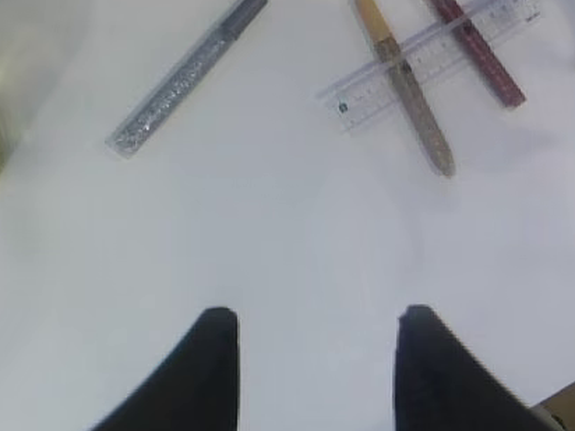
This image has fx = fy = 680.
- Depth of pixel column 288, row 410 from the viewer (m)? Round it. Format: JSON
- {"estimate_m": 0.42}
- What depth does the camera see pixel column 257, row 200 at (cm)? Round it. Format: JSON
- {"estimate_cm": 42}
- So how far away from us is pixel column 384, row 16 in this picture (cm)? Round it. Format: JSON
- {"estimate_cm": 44}
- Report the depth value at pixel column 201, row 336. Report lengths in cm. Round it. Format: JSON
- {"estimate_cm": 11}
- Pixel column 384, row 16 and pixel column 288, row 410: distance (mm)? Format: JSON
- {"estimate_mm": 254}
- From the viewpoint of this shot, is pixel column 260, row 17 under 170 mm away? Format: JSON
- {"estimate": false}
